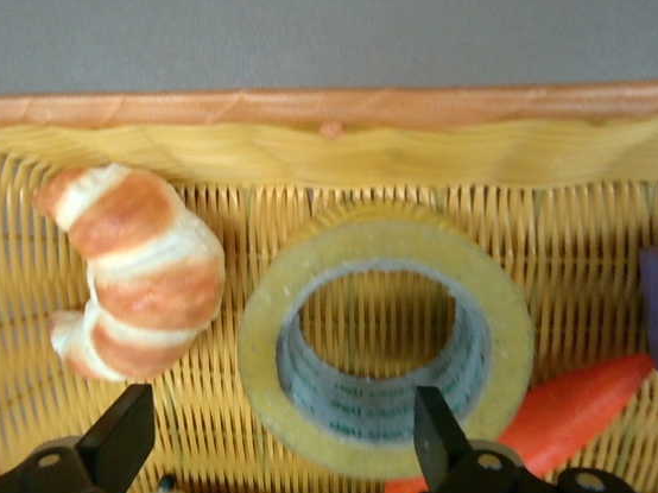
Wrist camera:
Could you say whether the croissant or the tape seen at <347, 422> is closer to the end effector tips? Answer: The nearer one: the tape.
Are the gripper fingertips closer than 14 in to the basket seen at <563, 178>? Return a boolean. Answer: True
